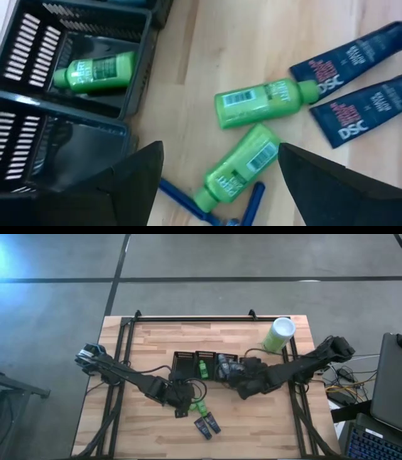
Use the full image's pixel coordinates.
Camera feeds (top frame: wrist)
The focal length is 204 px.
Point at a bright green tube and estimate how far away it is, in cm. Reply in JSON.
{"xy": [242, 166], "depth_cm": 19.0}
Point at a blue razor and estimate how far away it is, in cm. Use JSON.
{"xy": [188, 201], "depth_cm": 21.3}
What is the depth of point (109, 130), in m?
0.241
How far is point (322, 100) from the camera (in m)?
0.215
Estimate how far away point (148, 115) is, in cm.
24.2
